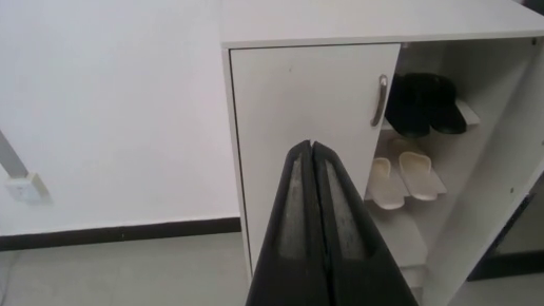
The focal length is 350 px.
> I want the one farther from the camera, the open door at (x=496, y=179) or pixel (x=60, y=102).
pixel (x=60, y=102)
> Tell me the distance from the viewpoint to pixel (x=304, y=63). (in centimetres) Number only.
45.6
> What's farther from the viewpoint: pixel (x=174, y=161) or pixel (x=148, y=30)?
pixel (x=174, y=161)
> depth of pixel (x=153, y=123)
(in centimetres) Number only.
80.6
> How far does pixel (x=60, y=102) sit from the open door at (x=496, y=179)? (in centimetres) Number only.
88.2
